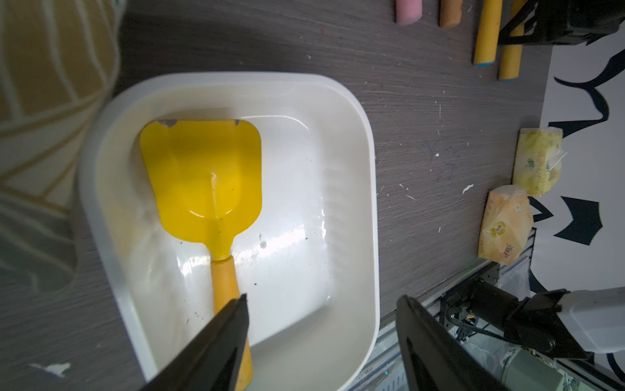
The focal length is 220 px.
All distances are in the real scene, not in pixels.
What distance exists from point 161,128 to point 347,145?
126mm

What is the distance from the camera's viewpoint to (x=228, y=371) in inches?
3.14

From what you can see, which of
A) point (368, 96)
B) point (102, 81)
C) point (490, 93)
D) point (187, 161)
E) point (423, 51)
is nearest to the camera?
point (102, 81)

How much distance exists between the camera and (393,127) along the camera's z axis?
0.865 feet

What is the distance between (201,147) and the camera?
0.134 meters

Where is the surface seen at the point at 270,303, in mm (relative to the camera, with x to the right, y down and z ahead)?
(-45, 104, 214)

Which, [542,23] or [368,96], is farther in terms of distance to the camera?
[542,23]

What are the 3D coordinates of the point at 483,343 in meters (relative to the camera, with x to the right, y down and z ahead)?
(0.401, 0.346, 0.523)

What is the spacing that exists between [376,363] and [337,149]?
0.995ft

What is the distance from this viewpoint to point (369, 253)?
0.184 m

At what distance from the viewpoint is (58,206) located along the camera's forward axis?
0.267 feet

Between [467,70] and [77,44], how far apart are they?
415 millimetres

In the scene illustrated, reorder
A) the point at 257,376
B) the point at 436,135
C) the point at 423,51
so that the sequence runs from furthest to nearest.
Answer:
the point at 436,135
the point at 423,51
the point at 257,376

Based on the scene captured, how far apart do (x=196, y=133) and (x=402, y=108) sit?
0.763 feet

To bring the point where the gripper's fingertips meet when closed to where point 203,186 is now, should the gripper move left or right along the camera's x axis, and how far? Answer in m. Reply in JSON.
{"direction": "left", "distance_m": 0.073}

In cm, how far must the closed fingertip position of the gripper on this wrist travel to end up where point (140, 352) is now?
9.7

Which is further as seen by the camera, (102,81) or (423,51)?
(423,51)

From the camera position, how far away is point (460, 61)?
0.313 meters

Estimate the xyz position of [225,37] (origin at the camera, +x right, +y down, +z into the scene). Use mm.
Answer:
(-67, -105, 161)

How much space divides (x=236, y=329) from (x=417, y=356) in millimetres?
66

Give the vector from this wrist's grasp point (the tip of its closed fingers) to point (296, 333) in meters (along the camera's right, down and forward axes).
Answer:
(-0.021, 0.091, 0.134)

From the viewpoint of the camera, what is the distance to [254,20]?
16.9 centimetres

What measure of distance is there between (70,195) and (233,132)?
0.080m

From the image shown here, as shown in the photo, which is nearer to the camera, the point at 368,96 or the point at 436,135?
the point at 368,96

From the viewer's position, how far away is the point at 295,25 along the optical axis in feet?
0.609

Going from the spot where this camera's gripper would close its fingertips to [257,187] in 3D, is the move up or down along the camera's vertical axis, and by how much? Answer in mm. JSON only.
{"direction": "up", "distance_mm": 52}

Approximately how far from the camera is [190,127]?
0.128m
